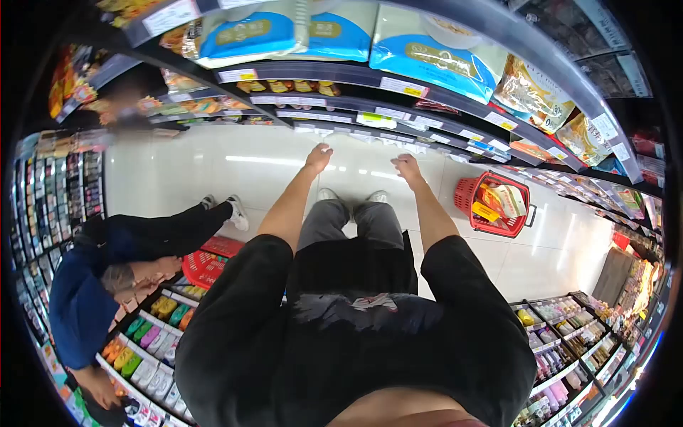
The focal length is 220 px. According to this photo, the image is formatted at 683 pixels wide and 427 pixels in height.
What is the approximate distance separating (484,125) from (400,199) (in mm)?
756

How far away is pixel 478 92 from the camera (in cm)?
31.9

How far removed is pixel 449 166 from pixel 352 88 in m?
0.946

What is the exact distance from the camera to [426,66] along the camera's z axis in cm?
30.1

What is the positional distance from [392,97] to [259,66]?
386mm

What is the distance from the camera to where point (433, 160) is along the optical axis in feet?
4.068

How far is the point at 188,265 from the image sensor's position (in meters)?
1.110

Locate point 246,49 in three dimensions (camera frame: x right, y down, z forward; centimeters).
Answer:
(-18.2, -31.3, 28.9)

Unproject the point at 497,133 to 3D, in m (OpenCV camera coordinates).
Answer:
(0.537, -0.292, 0.585)

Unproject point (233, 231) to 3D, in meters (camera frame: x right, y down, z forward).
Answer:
(-0.737, 0.099, 1.327)

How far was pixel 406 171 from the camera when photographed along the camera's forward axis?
0.584 m

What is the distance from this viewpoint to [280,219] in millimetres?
398

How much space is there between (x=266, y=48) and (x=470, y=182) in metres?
1.178

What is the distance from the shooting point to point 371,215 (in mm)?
847

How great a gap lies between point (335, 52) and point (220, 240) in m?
1.442

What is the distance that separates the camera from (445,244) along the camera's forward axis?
14.67 inches

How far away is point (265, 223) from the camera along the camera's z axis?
1.265 ft

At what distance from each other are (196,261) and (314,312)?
1.302m
